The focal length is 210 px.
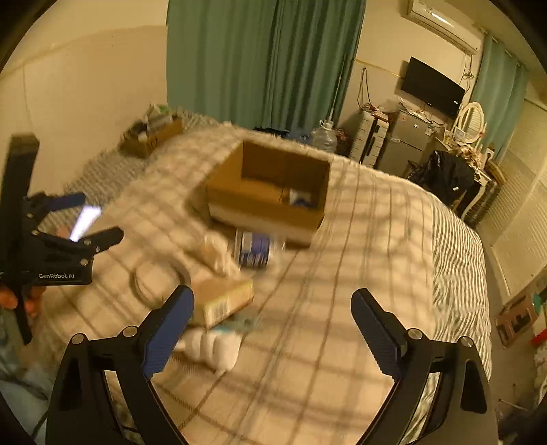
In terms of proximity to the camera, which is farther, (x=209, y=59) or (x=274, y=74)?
(x=274, y=74)

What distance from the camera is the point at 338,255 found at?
38.4cm

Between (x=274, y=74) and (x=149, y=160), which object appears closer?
(x=149, y=160)

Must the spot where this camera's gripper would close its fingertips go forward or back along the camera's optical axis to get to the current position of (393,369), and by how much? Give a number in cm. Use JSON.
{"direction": "back", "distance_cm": 7.0}

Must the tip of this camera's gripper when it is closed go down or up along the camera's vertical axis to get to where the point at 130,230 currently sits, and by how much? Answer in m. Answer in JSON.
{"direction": "up", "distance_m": 0.035}

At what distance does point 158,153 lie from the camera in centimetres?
57.2

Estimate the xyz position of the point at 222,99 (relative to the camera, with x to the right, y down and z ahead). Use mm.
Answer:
(-410, -1042, 1425)

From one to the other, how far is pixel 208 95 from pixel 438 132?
230.5cm

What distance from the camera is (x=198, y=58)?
0.939 m

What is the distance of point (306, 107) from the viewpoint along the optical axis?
2.146 m

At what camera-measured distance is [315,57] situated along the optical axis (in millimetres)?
1710

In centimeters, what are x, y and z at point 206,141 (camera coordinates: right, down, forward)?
(-20.0, -26.3, 57.1)

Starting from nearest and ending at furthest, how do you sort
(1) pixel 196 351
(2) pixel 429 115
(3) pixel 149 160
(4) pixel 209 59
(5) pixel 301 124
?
(1) pixel 196 351
(3) pixel 149 160
(4) pixel 209 59
(2) pixel 429 115
(5) pixel 301 124

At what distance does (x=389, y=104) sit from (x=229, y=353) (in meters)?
2.469

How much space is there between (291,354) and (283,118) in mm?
2606

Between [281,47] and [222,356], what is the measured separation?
263.9 centimetres

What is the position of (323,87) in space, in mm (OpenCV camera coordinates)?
(573, -1604, 1943)

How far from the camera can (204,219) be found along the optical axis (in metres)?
0.427

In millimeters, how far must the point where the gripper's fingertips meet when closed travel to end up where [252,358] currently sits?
134

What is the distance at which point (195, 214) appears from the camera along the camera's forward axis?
415 millimetres

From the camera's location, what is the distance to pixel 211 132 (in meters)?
0.632

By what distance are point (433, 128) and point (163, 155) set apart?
7.331 feet

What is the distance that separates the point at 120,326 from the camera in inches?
7.97

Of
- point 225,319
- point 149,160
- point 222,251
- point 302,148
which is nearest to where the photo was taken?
point 225,319

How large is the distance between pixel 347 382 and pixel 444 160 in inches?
60.50

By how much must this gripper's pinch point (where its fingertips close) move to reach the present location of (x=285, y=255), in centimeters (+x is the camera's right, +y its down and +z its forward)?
(2.4, 1.6, 28.7)

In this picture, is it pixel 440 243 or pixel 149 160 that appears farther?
pixel 149 160
